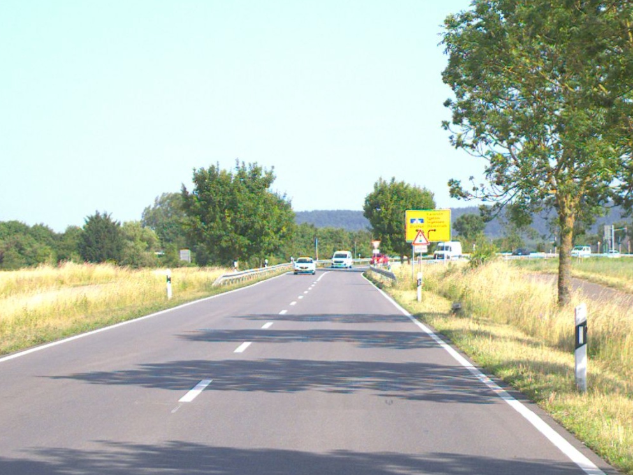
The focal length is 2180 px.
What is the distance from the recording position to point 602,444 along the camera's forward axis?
57.3ft

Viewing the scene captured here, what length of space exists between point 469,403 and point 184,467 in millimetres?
7004

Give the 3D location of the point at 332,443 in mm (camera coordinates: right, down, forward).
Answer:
(129, 1646, 17543)

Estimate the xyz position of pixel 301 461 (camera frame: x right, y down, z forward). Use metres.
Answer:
(-0.11, 1.64, 16.05)

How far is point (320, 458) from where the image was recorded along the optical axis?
16.3m

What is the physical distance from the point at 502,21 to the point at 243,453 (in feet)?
62.3

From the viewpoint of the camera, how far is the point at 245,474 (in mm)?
15060

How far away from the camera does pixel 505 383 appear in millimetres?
25694

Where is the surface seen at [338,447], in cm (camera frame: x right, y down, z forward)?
(17, 164, 1717)

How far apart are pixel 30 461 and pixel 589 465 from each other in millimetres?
4072

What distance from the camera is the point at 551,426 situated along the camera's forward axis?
1917cm

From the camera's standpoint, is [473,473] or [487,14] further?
[487,14]

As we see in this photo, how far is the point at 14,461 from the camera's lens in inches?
629

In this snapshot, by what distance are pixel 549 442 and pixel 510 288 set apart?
49.0 metres

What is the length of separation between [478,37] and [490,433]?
16661 mm

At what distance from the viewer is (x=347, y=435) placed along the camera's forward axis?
1819 centimetres

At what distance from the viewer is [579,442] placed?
57.7 ft

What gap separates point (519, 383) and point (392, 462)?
984cm

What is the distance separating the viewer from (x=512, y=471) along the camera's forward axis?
1523cm
